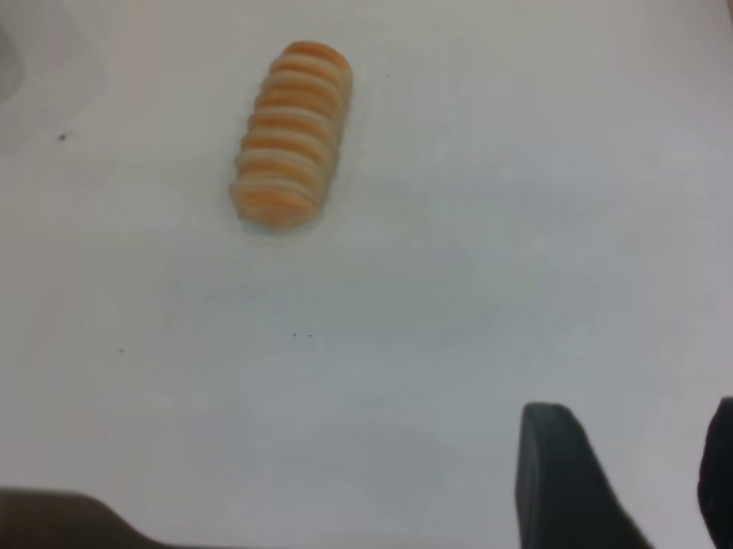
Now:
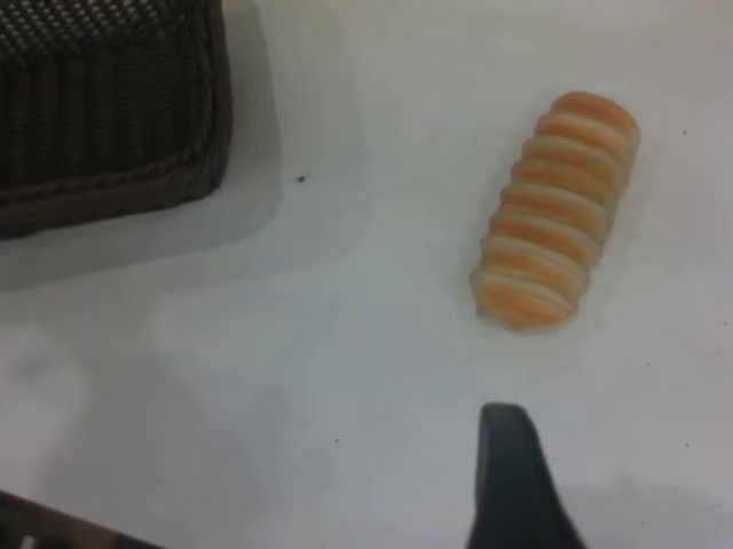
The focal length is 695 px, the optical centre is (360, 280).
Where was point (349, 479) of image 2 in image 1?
[137, 380]
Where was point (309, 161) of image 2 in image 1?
[74, 119]
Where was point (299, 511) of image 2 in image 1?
[88, 418]
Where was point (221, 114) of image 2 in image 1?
out of view
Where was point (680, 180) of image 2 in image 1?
[392, 112]
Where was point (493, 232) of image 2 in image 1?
[244, 150]
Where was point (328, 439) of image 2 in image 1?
[112, 350]
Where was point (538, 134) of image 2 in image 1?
[274, 72]
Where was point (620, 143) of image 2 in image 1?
[338, 75]
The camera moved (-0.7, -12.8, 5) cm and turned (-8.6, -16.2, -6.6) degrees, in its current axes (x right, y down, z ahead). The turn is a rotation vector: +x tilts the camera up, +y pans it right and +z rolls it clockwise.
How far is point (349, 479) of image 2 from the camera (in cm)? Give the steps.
Match in image 1: (137, 380)
Lens distortion: small
With the camera's turn undone = (137, 380) rotated by (8.6, 16.2, 6.6) degrees = (338, 259)
Disparity in y = 259 − 479 = -220 px
Pixels from centre = 259 − 280 = -21 px
Depth = (focal length × move down − pixels from centre × move ahead) ÷ disparity = (695 × (-12.8) − (-21) × 5) ÷ (-220) = (-8896 − (-105)) ÷ (-220) = -8791 ÷ (-220) = 40.0 cm
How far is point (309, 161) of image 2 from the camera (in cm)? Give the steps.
Match in image 1: (74, 119)
Lens distortion: small
With the camera's turn undone = (74, 119) rotated by (8.6, 16.2, 6.6) degrees = (302, -1)
Disparity in y = -1 − 161 = -162 px
Pixels from centre = -1 − 280 = -281 px
Depth = (focal length × move down − pixels from centre × move ahead) ÷ disparity = (695 × (-12.8) − (-281) × 5) ÷ (-162) = (-8896 − (-1405)) ÷ (-162) = -7491 ÷ (-162) = 46.2 cm
